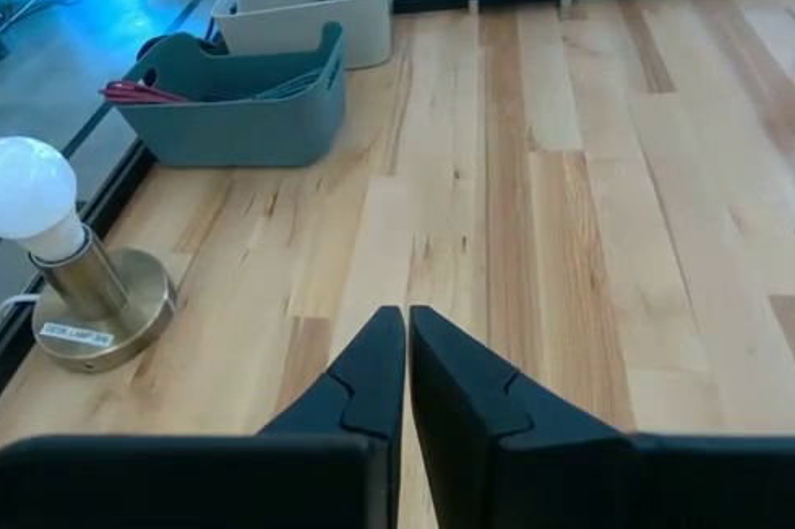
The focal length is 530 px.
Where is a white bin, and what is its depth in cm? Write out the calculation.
Location: (275, 25)
Edge pixels: (216, 23), (390, 15)
Span in the image = √((390 - 216)² + (23 - 15)²) = 174 px
Actual span ≈ 18.4 cm
Depth = focal length × actual span / span in the image = 530 × 18.4 / 174 = 56.0 cm
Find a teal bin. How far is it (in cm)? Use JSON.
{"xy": [245, 132], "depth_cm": 45.7}
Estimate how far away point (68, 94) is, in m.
2.613
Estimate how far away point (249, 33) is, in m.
0.553
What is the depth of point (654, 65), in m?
0.505
